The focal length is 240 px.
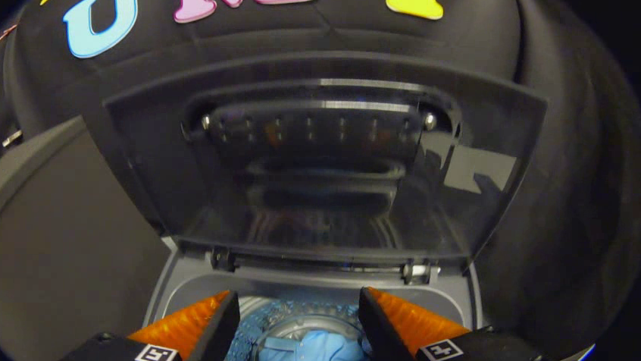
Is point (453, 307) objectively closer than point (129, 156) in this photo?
No

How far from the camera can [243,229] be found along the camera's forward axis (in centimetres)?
27.3

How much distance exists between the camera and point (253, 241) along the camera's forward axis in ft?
0.95

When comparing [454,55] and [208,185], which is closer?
[208,185]

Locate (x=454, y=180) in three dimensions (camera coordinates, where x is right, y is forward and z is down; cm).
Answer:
(12.6, 20.3, -0.2)

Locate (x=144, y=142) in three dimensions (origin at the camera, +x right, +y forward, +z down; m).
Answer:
(-0.174, 0.195, -0.047)

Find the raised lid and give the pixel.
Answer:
[323, 164]

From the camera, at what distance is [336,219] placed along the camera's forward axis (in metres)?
0.25

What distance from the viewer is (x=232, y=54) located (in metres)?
0.54

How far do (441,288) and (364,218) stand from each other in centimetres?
18.1

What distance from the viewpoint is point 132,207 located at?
9.63 inches

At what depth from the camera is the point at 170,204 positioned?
253 millimetres

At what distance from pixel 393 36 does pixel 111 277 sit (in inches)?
31.39

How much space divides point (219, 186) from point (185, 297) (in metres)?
0.23

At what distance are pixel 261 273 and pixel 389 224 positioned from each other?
0.652 feet

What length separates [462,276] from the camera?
28.9 cm

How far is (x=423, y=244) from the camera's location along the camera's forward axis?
0.869 feet

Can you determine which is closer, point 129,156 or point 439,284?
point 129,156
